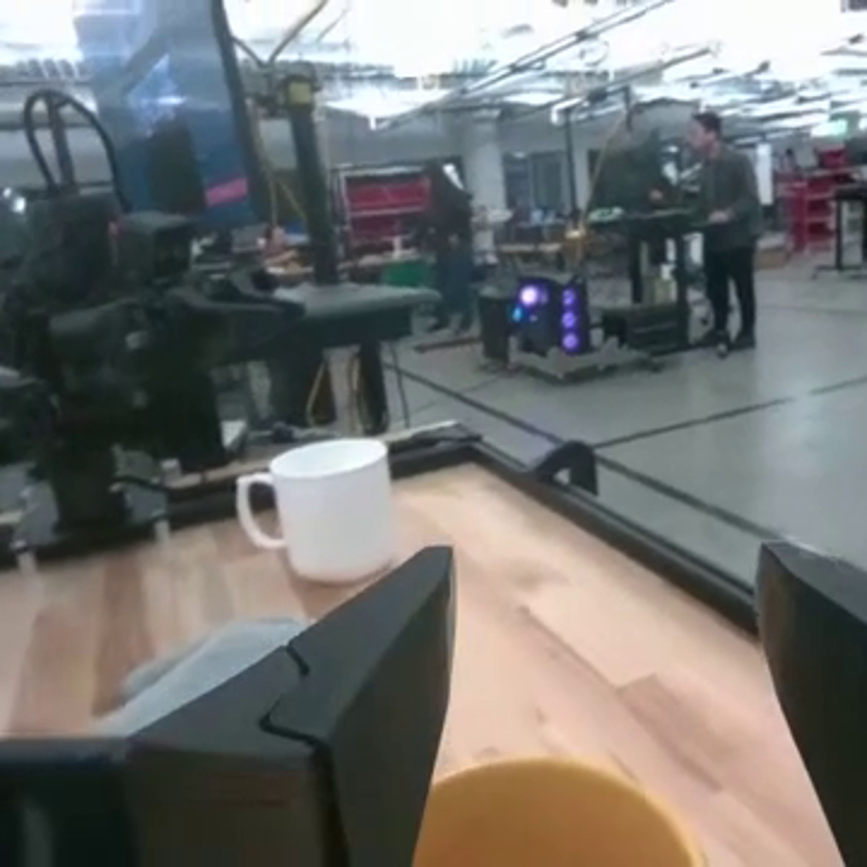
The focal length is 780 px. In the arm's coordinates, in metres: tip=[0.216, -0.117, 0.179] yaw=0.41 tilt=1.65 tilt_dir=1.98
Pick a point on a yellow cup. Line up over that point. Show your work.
Yellow cup: at (526, 810)
Going straight down, the gripper lands: below the picture
Offset right in the picture ≈ -0.015 m
Offset up in the picture ≈ 0.080 m
Picture right, in the arm's axes = (cos(yaw), sin(yaw)) = (cos(0.41), sin(0.41)) = (0.917, 0.399)
Picture up, in the arm's axes = (-sin(yaw), cos(yaw)) = (-0.399, 0.917)
Move = offset right * picture right + offset up * picture up = -0.015 * (0.917, 0.399) + 0.080 * (-0.399, 0.917) = (-0.046, 0.067) m
Goal = tip + move = (0.216, -0.117) + (-0.046, 0.067) = (0.170, -0.050) m
Distance to move = sqrt((-0.046)^2 + 0.067^2) = 0.081 m
Lined up already (within 0.02 m)? 0.081 >= 0.02, so no
